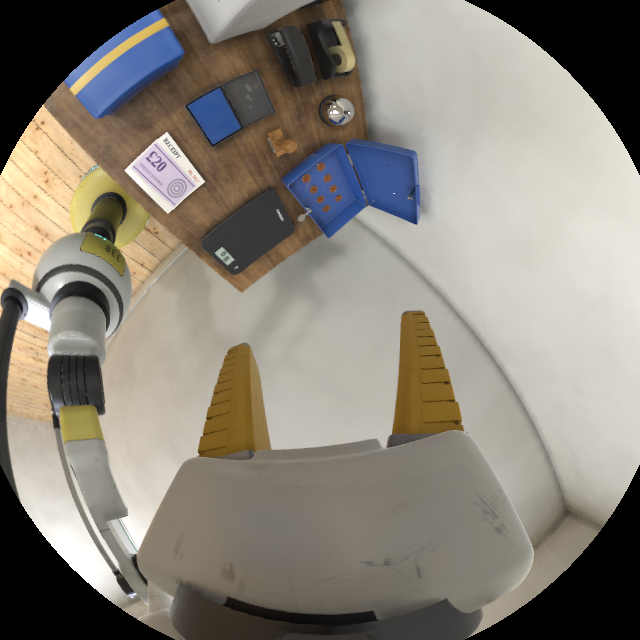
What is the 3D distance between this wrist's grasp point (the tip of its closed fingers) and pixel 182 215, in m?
0.42

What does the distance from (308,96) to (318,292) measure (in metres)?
0.66

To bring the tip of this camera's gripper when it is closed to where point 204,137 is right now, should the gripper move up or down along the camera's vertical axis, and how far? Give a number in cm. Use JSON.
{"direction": "up", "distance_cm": 34.8}

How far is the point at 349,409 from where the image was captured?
2.132 ft

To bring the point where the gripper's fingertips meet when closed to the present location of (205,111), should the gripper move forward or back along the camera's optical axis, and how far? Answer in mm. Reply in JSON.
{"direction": "forward", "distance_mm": 26}

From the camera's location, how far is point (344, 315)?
758 millimetres

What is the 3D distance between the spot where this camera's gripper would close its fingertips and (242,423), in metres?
0.10

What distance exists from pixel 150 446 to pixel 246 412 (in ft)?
4.30

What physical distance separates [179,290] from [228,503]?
1281 mm

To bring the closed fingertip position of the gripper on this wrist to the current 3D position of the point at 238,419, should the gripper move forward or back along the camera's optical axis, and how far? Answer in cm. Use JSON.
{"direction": "back", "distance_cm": 9.0}

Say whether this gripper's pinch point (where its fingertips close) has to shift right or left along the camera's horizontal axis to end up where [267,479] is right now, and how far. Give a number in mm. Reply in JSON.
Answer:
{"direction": "left", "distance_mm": 18}

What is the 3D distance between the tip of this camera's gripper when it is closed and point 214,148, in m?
0.42

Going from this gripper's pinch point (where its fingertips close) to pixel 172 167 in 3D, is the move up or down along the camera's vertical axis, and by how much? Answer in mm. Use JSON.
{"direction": "up", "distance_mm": 297}

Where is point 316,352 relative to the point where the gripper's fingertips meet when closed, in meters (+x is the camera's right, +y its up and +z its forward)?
(-0.018, -0.095, 0.570)

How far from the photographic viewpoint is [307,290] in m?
0.82

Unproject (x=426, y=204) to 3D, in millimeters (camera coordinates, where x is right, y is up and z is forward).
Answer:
(293, 318, 471)

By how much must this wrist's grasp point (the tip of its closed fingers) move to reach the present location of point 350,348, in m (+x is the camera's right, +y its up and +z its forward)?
(0.099, -0.079, 0.548)

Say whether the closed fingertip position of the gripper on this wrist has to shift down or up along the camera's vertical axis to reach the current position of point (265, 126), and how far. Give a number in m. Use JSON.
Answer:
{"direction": "up", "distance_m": 0.408}

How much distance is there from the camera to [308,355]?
74.0 centimetres

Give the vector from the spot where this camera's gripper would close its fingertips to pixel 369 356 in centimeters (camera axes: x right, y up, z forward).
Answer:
(16.1, -10.4, 52.5)
